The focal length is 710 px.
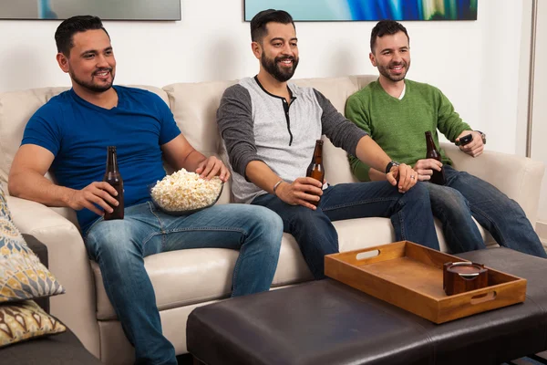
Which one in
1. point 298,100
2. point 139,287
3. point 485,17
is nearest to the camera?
point 139,287

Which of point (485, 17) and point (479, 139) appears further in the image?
point (485, 17)

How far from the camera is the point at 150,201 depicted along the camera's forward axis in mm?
2619

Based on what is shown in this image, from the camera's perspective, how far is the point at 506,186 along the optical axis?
3051mm

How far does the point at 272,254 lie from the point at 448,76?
2.13 metres

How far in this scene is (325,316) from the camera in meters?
1.67

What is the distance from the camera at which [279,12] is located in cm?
300

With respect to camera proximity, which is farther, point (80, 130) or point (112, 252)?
point (80, 130)

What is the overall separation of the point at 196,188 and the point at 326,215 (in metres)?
0.65

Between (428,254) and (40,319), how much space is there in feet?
3.66

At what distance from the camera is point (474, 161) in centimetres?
321

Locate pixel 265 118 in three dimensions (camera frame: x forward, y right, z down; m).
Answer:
(2.91, -0.03, -0.26)

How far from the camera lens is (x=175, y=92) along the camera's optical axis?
2.96m

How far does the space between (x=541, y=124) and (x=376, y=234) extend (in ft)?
6.26

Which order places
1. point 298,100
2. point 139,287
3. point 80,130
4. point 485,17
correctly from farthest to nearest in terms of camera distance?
point 485,17 > point 298,100 > point 80,130 > point 139,287

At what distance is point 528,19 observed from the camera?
422 centimetres

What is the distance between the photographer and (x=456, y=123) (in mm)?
3342

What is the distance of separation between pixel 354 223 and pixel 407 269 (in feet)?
2.19

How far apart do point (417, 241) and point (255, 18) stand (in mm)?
1175

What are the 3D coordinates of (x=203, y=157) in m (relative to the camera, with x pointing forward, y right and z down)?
(2.75, -0.27, -0.10)

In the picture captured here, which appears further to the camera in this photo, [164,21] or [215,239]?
[164,21]

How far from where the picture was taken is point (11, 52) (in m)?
2.84

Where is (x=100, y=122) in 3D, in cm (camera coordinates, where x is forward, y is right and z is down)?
(260, -64, -22)
